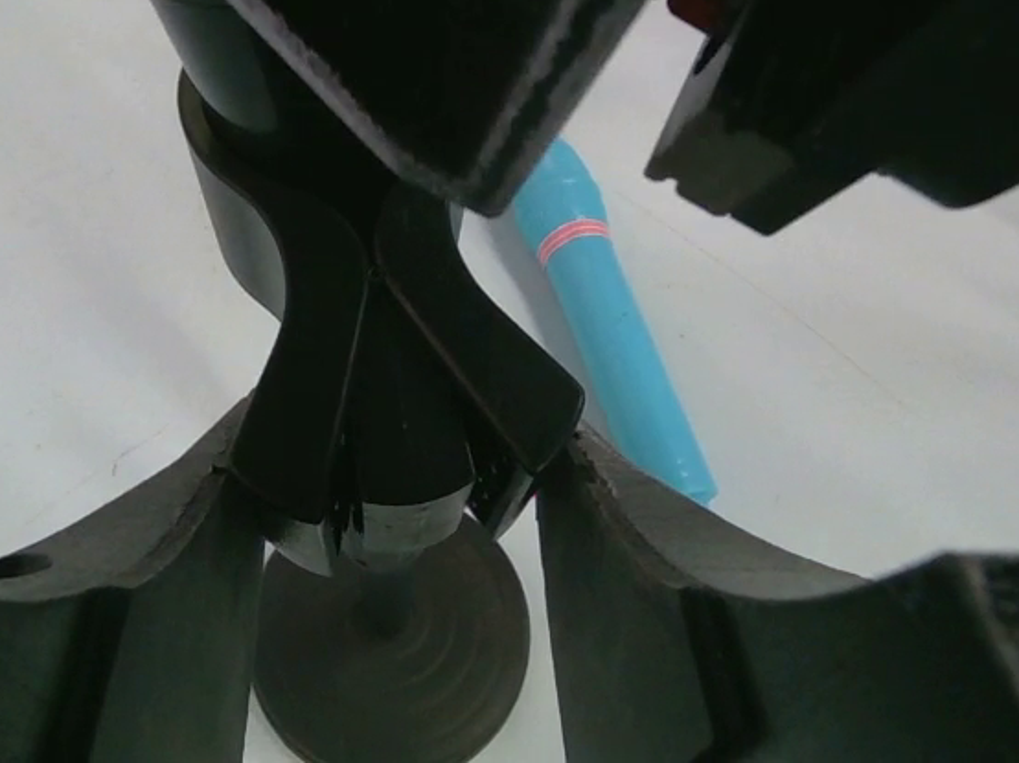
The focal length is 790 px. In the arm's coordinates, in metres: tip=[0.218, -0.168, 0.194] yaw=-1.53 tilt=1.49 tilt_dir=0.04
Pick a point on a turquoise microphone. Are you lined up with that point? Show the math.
Turquoise microphone: at (560, 206)
Where the gripper would land if it went straight down: (413, 424)
Error right in the image: about 0.072 m
Error up in the image: about 0.199 m
Image right, in the arm's axes = (cos(yaw), sin(yaw)) = (cos(-1.53), sin(-1.53)) = (0.041, -0.999)
Image up, in the arm's axes = (-sin(yaw), cos(yaw)) = (0.999, 0.041)
Move = error right * image right + error up * image up = 0.072 * (0.041, -0.999) + 0.199 * (0.999, 0.041) = (0.202, -0.064) m
Target = tip + move = (0.218, -0.168) + (0.202, -0.064) = (0.420, -0.232) m
Distance to move = sqrt(0.202^2 + (-0.064)^2) = 0.212 m
Lined up (within 0.02 m)? 0.212 >= 0.02, so no
